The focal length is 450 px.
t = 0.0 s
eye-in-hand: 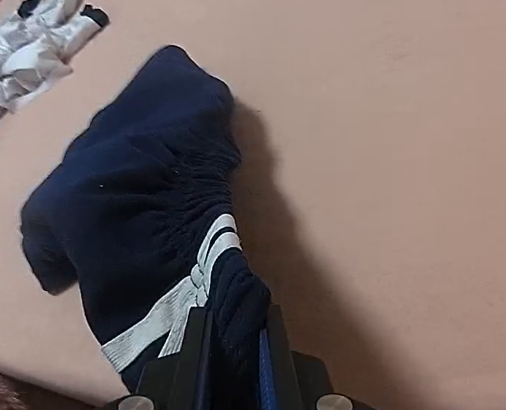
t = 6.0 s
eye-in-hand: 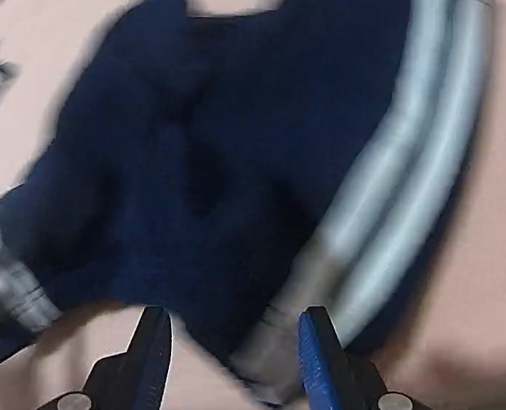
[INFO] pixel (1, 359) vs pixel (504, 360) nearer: pixel (504, 360)
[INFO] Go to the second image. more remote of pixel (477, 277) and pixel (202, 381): pixel (202, 381)
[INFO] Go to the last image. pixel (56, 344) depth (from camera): 25.8 centimetres
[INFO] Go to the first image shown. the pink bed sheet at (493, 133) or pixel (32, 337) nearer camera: the pink bed sheet at (493, 133)
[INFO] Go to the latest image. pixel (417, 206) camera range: 15.6 centimetres
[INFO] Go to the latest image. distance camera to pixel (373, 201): 16.2 centimetres
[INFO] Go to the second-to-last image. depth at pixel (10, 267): 35.2 centimetres
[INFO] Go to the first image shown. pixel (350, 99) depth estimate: 26.1 centimetres
